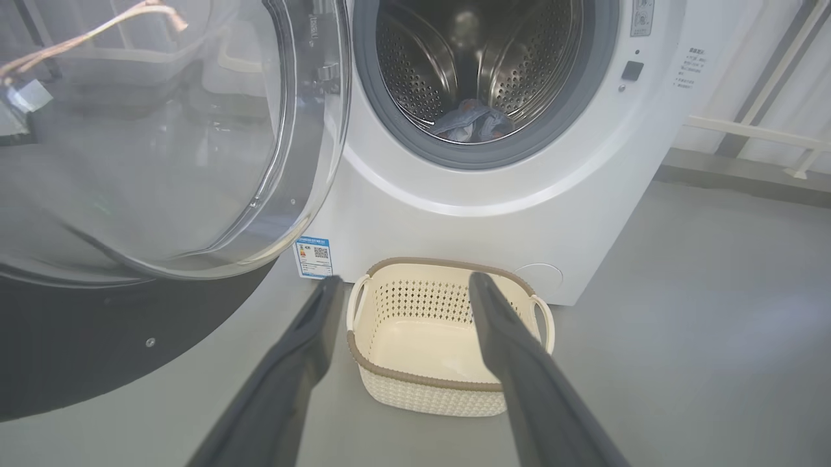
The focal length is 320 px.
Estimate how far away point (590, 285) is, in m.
0.714
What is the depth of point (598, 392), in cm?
51.2
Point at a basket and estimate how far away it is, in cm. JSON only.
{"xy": [441, 343], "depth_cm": 56.8}
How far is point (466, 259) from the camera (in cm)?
57.1
